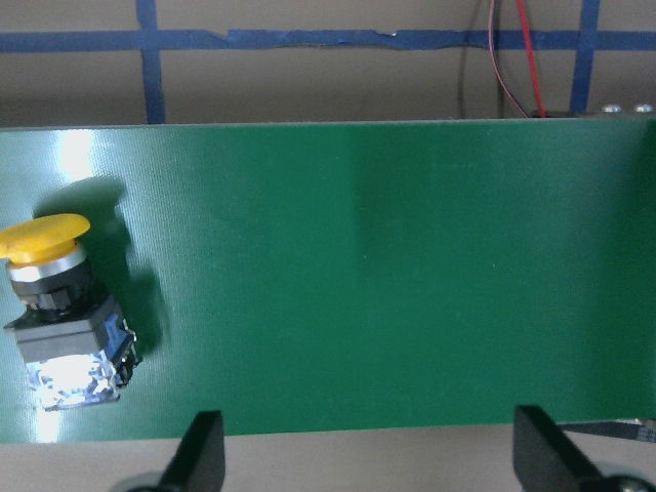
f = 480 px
Compute the lateral displacement of the yellow-capped button from the center of the fingertips. 12.4 cm left.
Along the gripper's pointing direction, how far is the fingertip plane from the yellow-capped button? 3.2 cm.
Which direction along the image's vertical axis must the gripper shift to point at the yellow-capped button? Up.
